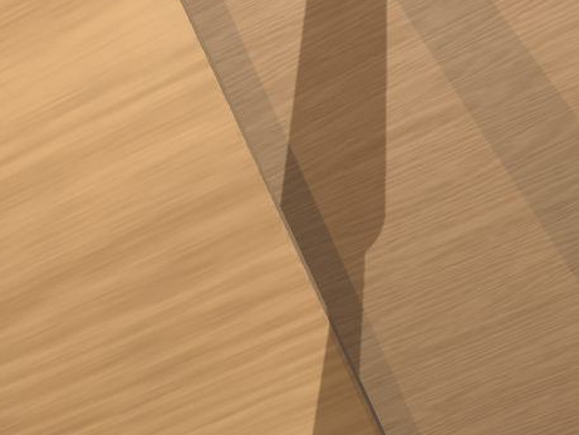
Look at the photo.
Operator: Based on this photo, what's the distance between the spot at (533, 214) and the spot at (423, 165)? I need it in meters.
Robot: Roughly 0.183 meters.
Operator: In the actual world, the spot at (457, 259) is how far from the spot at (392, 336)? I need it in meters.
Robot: Roughly 0.157 meters.
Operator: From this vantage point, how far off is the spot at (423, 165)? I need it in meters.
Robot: Roughly 0.853 meters.
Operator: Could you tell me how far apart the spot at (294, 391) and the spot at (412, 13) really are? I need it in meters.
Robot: Roughly 0.700 meters.
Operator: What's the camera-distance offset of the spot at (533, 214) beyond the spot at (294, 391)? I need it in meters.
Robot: Roughly 0.620 meters.
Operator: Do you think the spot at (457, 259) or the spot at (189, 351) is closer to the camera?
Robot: The spot at (189, 351).
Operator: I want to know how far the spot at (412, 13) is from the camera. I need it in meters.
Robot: Roughly 0.816 meters.
